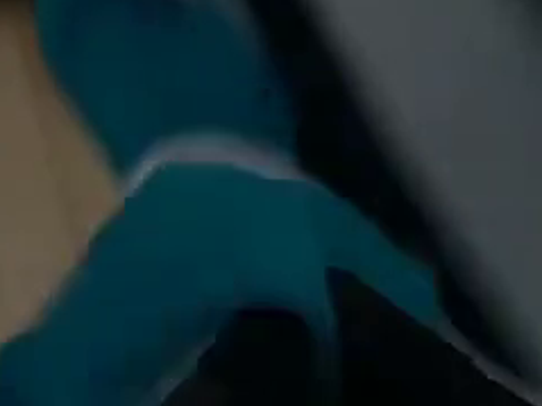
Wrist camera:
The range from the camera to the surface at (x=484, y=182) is 6 inches.
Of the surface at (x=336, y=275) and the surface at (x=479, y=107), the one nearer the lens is the surface at (x=336, y=275).
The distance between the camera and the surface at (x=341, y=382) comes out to 3 inches.
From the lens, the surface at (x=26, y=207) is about 9 inches away.
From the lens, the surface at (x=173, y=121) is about 10 inches away.
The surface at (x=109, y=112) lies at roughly 10 inches from the camera.
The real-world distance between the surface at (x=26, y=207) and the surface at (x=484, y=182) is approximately 6 inches.
